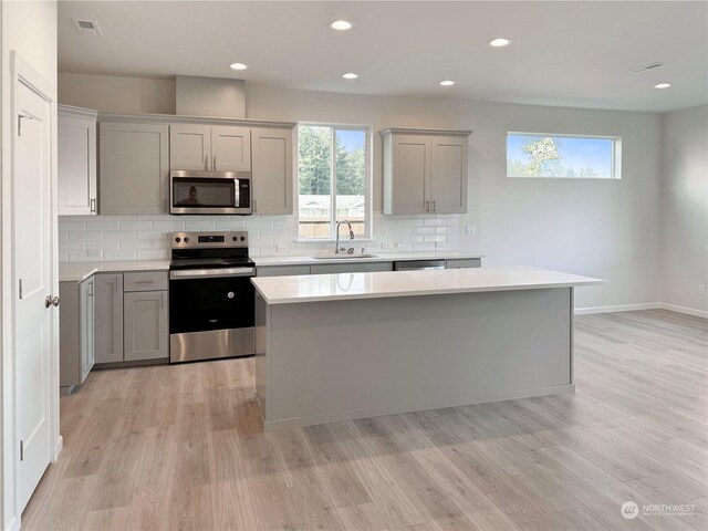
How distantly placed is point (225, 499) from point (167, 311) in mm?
2509

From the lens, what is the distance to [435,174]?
579 cm

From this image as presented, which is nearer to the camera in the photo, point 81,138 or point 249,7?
point 249,7

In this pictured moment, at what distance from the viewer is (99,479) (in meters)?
2.65

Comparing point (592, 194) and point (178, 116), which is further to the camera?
point (592, 194)

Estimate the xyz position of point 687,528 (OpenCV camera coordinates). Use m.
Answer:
(1.43, 1.13, 2.25)

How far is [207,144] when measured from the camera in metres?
4.94

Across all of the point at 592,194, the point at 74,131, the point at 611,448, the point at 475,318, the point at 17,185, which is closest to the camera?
the point at 17,185

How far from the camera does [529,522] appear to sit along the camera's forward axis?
2.28 metres

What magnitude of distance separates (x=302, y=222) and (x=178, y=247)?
134cm

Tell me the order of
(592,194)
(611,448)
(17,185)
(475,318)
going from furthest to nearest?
1. (592,194)
2. (475,318)
3. (611,448)
4. (17,185)

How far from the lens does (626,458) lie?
2.88 metres

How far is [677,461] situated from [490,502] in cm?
119

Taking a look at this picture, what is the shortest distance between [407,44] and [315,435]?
3.00 m

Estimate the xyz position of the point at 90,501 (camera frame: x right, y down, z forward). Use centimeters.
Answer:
(-123, 110, 244)

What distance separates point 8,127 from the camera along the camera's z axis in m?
2.10

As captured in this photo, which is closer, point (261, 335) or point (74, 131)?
point (261, 335)

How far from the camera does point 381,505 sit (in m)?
2.43

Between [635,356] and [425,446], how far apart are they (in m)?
2.93

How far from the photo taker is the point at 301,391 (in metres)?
3.30

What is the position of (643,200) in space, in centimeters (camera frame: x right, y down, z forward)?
(398, -89, 721)

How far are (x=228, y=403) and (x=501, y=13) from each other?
10.7 ft

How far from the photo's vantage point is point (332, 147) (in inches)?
230
